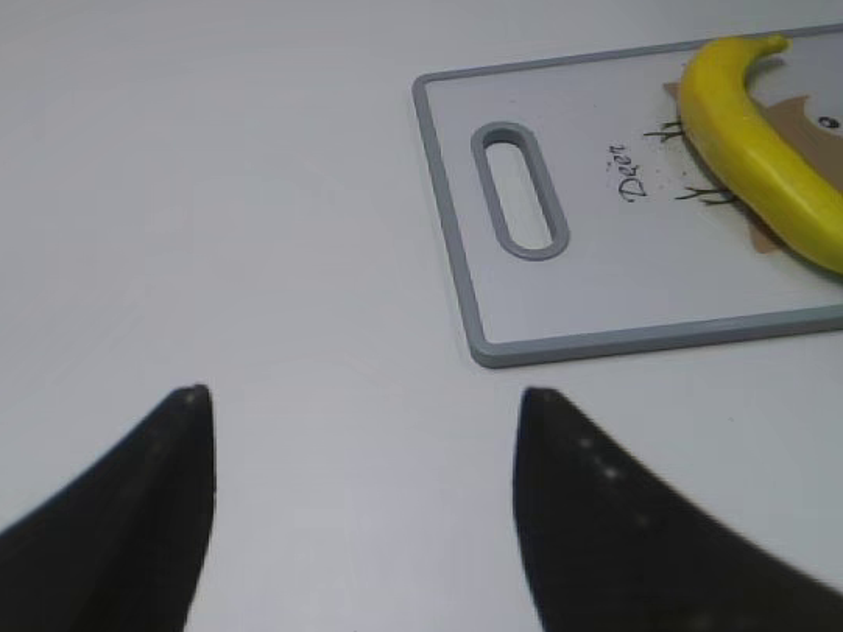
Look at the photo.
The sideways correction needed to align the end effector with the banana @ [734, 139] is 207 millimeters to the right.
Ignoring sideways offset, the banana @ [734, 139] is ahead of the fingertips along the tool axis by 314 millimeters.
